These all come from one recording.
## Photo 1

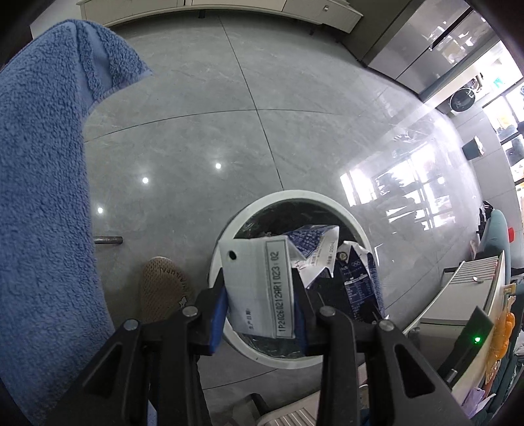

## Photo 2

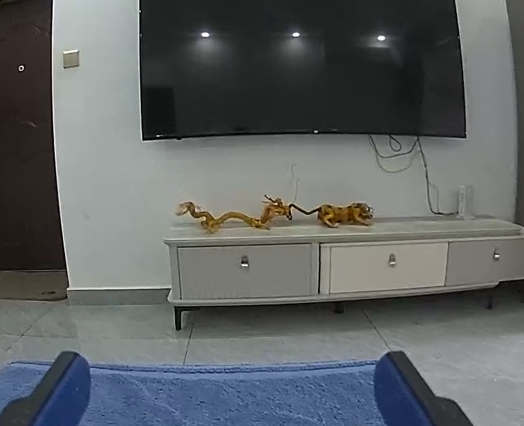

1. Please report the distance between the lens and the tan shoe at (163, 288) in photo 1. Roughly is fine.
Approx. 37 cm
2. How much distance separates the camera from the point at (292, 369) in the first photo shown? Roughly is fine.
Approx. 46 cm
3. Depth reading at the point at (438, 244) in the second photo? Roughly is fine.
Approx. 178 cm
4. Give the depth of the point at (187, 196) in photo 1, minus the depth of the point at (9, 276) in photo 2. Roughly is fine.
-193 cm
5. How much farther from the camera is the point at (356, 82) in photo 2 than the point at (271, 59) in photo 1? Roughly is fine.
112 cm
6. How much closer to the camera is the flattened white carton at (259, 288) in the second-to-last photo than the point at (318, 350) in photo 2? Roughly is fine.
147 cm
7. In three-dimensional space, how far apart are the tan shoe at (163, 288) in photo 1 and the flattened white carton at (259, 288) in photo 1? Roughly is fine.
Approx. 36 cm
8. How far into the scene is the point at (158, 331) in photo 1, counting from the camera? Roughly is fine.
Approx. 7 cm
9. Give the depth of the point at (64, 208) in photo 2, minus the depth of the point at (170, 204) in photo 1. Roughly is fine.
146 cm
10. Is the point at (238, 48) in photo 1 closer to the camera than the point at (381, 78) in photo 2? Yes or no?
Yes
